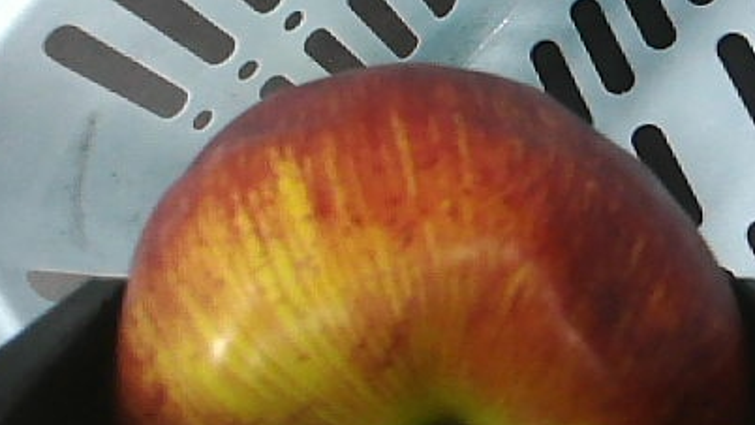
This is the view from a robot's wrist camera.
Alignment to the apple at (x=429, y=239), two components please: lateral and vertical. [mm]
Right 0mm / up 30mm.
